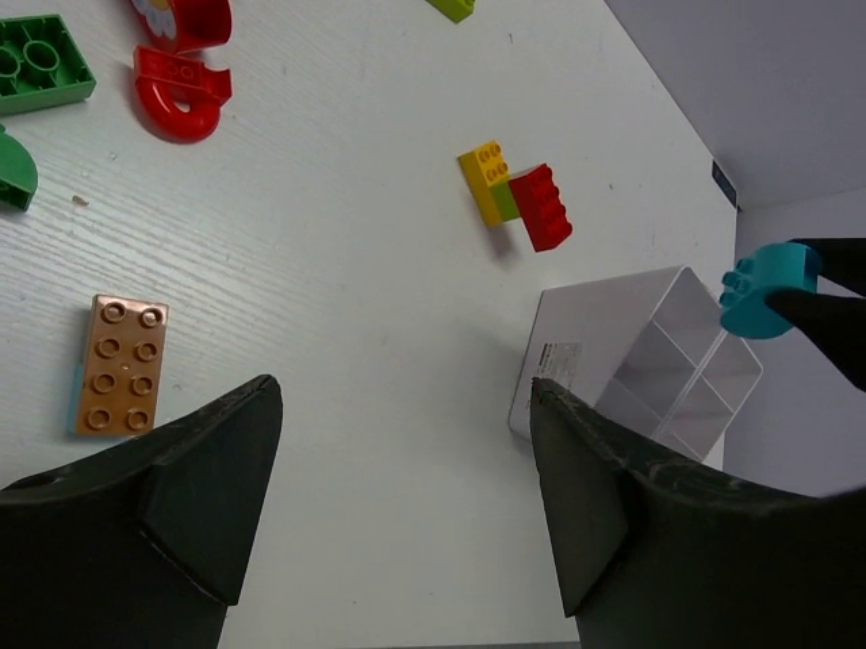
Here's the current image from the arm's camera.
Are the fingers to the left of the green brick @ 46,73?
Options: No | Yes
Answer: No
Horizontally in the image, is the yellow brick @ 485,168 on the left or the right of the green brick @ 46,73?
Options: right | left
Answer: right
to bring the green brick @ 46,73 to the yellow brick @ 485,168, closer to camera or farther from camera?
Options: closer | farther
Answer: farther
